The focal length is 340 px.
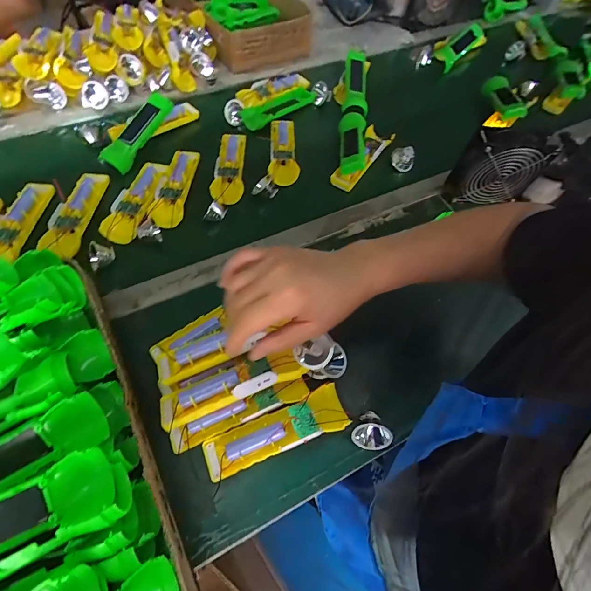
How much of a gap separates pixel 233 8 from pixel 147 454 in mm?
920

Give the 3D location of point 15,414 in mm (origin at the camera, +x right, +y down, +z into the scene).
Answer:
(-241, 103, 296)

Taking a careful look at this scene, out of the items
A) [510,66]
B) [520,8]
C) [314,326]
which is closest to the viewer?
[314,326]

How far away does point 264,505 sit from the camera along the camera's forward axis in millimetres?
364

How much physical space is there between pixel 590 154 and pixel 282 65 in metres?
0.62

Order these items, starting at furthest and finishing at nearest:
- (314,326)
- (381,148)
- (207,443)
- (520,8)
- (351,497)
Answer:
1. (520,8)
2. (381,148)
3. (351,497)
4. (207,443)
5. (314,326)

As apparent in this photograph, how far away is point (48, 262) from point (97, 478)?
0.23 meters

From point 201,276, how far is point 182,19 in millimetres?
601

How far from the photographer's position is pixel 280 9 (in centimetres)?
90.0

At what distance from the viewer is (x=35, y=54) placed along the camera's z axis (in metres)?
0.62

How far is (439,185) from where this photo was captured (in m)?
0.62

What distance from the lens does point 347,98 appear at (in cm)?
70.8

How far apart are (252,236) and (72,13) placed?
1203mm

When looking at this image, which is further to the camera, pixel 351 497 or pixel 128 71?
pixel 128 71

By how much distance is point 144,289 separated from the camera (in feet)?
1.56

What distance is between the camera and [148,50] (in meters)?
0.69

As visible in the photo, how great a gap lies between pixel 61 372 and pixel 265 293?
210mm

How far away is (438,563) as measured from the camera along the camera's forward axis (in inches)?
13.27

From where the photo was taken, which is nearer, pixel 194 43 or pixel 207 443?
pixel 207 443

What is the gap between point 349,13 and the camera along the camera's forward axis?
2.770 ft

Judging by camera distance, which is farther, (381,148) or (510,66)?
(510,66)

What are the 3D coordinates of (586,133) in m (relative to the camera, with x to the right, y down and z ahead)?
(0.630, -0.352, 0.743)

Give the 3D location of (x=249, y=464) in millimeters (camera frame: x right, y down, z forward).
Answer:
(-49, 181, 366)
